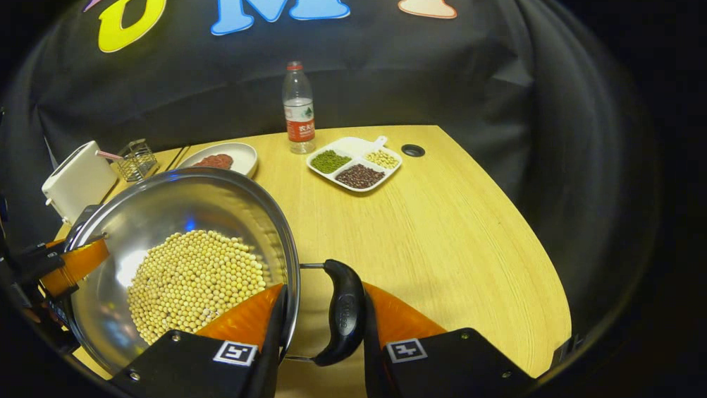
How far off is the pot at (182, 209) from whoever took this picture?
It's roughly 205 mm from the lens.
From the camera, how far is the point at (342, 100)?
Roughly 509 mm from the viewpoint.
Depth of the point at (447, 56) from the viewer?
Estimated at 430 mm.
